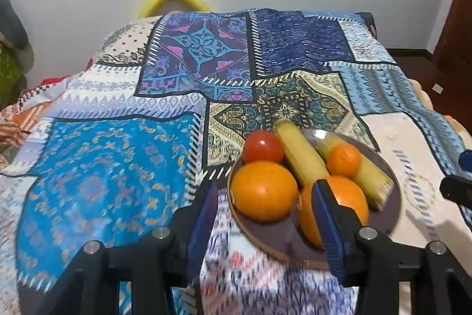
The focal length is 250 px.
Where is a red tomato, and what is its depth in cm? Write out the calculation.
Pixel: (264, 144)
Edge pixels: (244, 146), (282, 146)
Size in the image = 282 - 244 = 38 px
Real size ~ 4.1 cm
Depth = focal length * real size / size in the image = 250 * 4.1 / 38 = 27.0 cm
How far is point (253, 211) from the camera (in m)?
0.209
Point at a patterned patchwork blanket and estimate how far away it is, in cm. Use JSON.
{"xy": [166, 105], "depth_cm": 34.0}
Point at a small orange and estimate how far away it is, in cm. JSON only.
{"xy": [343, 158], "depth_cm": 23.2}
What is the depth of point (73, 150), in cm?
24.2
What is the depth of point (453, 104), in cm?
143.8
